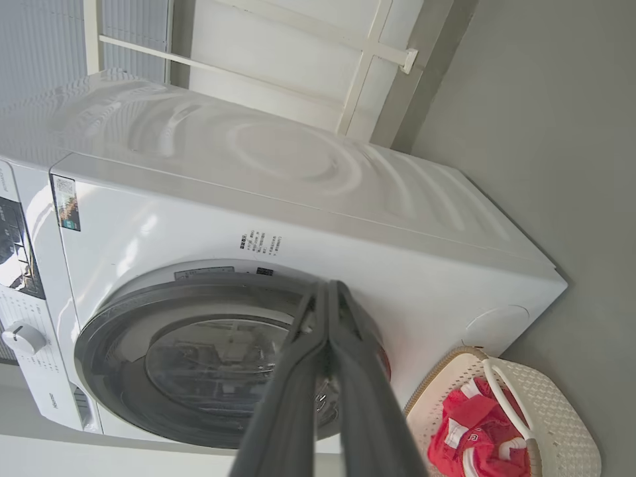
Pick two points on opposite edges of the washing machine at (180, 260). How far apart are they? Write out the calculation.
True span ≈ 91.5 cm
Opposite edges: (1, 319), (458, 170)
Span in the image = √((458 - 1)² + (319 - 170)²) = 481 px
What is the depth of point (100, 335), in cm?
41.3
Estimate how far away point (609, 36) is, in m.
0.490
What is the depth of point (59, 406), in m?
0.572
